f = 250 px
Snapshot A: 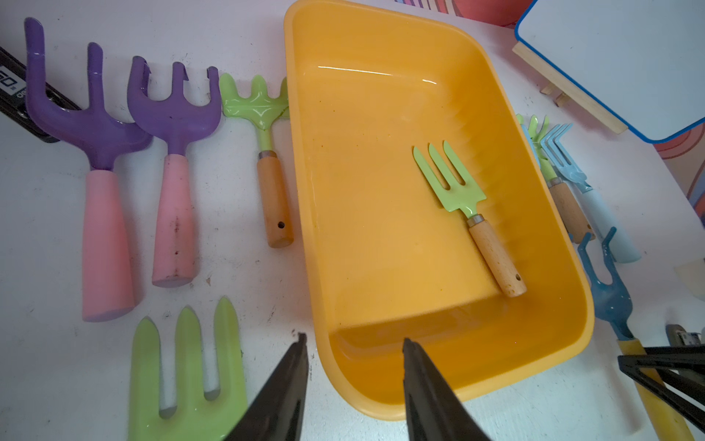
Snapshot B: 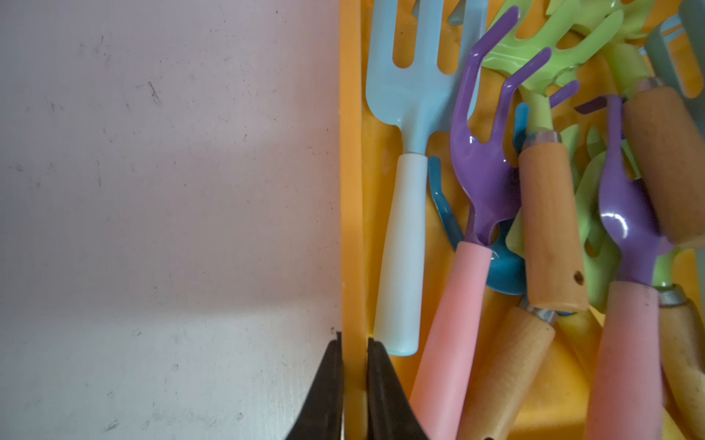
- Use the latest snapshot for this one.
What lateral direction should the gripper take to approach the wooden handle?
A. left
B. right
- B.
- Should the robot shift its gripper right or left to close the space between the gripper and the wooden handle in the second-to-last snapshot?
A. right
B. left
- A.
